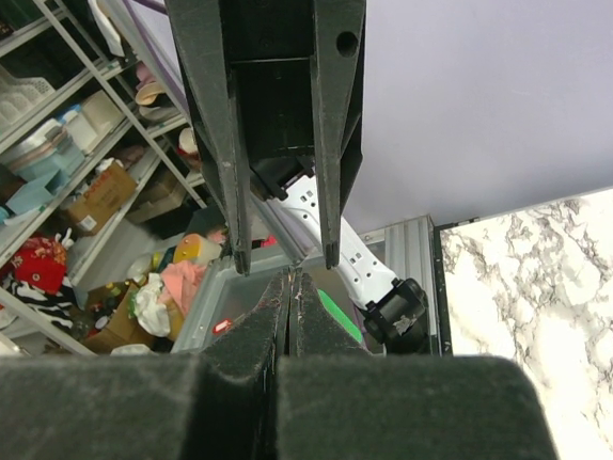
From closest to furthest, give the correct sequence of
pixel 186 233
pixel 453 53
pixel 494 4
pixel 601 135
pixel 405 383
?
pixel 405 383, pixel 494 4, pixel 453 53, pixel 601 135, pixel 186 233

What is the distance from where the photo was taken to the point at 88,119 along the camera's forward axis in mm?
2407

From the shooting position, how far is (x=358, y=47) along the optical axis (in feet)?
0.513

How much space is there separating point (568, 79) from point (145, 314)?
76.95 inches

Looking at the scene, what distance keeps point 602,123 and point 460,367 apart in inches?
31.64

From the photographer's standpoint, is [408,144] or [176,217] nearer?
[408,144]

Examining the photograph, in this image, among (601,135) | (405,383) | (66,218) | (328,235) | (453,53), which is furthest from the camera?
(66,218)

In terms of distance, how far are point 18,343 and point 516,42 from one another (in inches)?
91.22

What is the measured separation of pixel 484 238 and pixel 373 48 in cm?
38.4

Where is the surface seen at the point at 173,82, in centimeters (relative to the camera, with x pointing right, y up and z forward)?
(-22.5, 24.9, 70.6)

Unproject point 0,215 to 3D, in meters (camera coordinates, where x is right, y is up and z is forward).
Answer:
(-1.492, 0.073, 2.042)

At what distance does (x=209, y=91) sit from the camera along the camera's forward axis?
155 mm

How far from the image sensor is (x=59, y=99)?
2.276 m

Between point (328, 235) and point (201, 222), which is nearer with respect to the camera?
point (328, 235)

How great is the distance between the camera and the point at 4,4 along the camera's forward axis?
2.174 m

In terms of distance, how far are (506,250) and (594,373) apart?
0.243 metres

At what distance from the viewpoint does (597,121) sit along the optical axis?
66.1 centimetres

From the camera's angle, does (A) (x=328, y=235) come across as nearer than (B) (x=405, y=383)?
No

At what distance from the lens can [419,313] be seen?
0.582 metres

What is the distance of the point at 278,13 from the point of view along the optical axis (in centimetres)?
16.6

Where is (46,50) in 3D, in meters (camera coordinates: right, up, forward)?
(-1.517, 1.047, 2.425)

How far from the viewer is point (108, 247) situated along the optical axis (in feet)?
8.937

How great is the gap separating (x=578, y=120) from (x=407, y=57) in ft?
0.982
